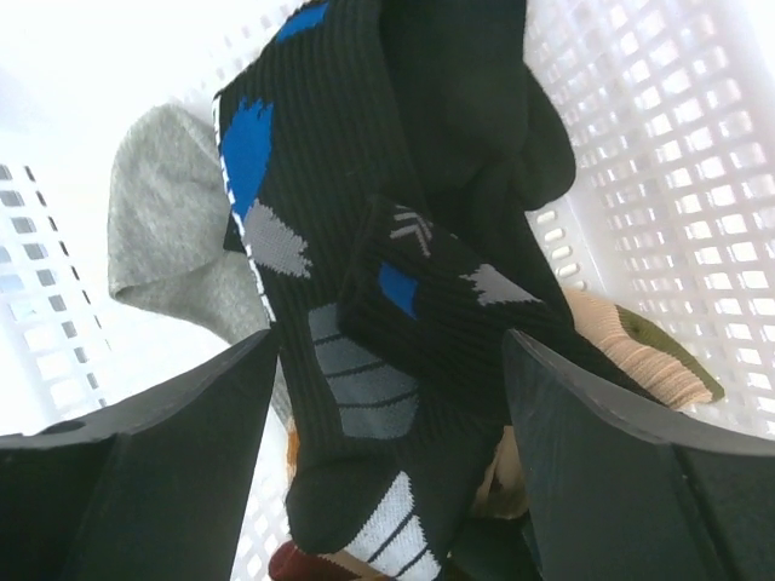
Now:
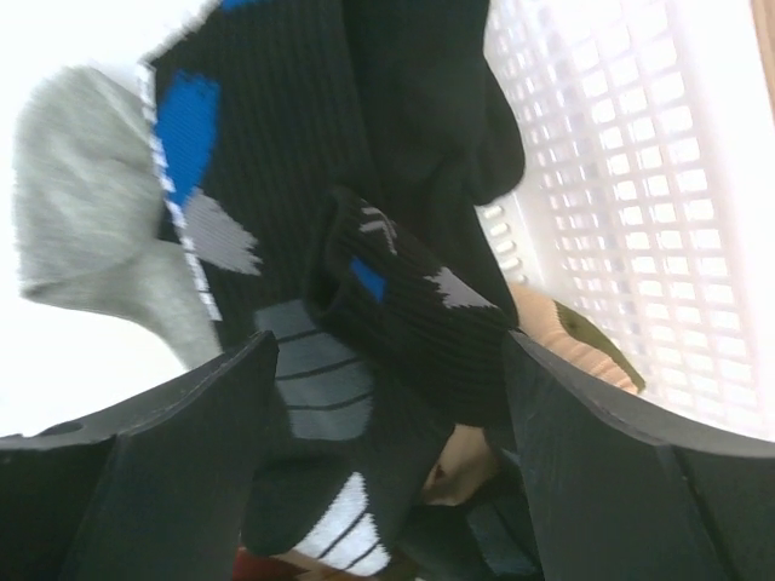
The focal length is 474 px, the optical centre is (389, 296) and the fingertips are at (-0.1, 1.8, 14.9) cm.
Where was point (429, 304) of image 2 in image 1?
[463, 302]
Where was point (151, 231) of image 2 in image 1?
[220, 243]
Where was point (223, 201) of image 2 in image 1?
[279, 210]
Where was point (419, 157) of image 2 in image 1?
[461, 163]
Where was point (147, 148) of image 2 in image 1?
[218, 170]
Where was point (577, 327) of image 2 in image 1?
[641, 331]
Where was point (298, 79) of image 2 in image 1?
[341, 95]
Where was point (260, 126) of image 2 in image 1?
[309, 140]
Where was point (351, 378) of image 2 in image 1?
[395, 375]
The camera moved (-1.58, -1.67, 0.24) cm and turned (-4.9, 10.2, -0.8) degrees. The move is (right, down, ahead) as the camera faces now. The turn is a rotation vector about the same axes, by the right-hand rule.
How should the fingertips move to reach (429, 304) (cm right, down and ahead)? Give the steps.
In image 1: (463, 302)
Lens distortion: small
With the camera's turn undone = (463, 302) rotated by (4.9, -10.2, 0.8) degrees = (378, 262)
Disparity in x = 378 - 429 = -51 px
Pixels from centre = 378 - 389 = -11 px
Depth = (focal length * move right - pixels from centre * move ahead) / disparity = (474 * (-1.58) - (-11) * 0.24) / (-51) = (-748.92 - (-2.64)) / (-51) = -746.28 / (-51) = 14.6 cm
Right of the camera = (x - centre x) * depth / focal length = (429 - 389) * 14.6 / 474 = 1.2 cm
Down from the camera = (y - centre y) * depth / focal length = (304 - 296) * 14.6 / 474 = 0.2 cm
Offset = (right, down, depth) - fingertips = (1.2, 0.2, 14.6) - (-0.1, 1.8, 14.9) = (1.3, -1.6, -0.3) cm
Would closing now pinch that exact spot? maybe
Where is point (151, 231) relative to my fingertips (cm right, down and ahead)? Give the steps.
In image 1: (220, 243)
Lens distortion: small
With the camera's turn undone = (220, 243) rotated by (4.9, -10.2, 0.8) degrees = (115, 192)
Disparity in y = 192 - 231 = -39 px
Pixels from centre = 192 - 296 = -104 px
Depth = (focal length * move down - pixels from centre * move ahead) / disparity = (474 * (-1.67) - (-104) * 0.24) / (-39) = (-791.58 - (-24.96)) / (-39) = -766.62 / (-39) = 19.7 cm
Right of the camera = (x - centre x) * depth / focal length = (151 - 389) * 19.7 / 474 = -9.9 cm
Down from the camera = (y - centre y) * depth / focal length = (231 - 296) * 19.7 / 474 = -2.7 cm
Offset = (right, down, depth) - fingertips = (-9.9, -2.7, 19.7) - (-0.1, 1.8, 14.9) = (-9.8, -4.5, 4.8) cm
Would closing now pinch that exact spot? no
